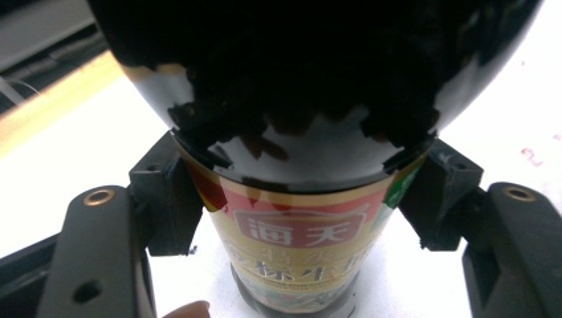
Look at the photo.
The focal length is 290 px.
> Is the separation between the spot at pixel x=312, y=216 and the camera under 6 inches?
Yes.
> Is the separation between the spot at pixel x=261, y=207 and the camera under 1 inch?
No.
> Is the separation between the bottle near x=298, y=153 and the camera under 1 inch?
No.
